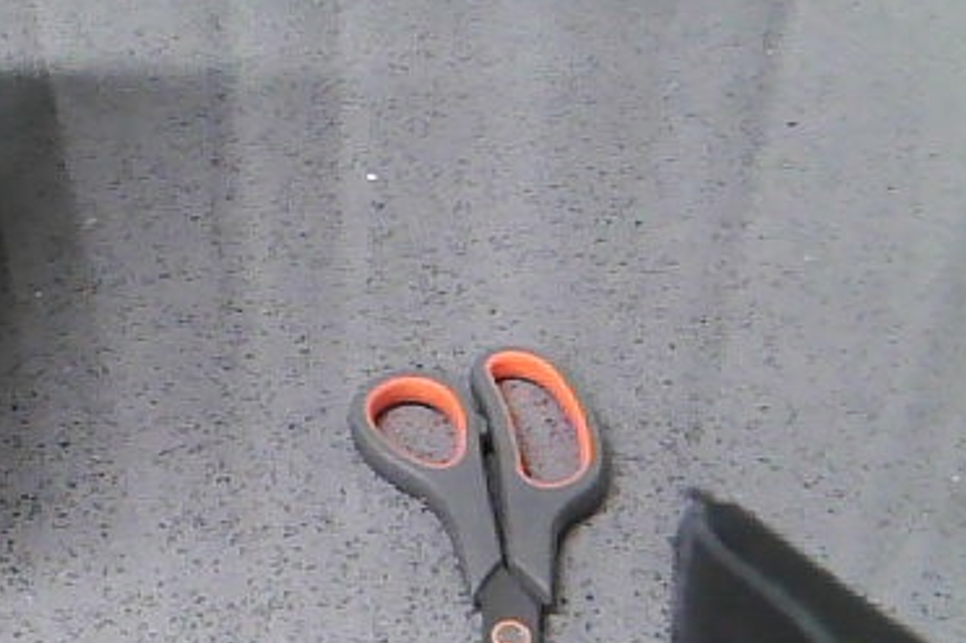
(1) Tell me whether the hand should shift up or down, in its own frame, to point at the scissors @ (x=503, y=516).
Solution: down
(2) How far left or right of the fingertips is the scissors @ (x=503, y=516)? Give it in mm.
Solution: right 57
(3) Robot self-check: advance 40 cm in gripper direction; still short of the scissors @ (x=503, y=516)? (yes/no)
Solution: No
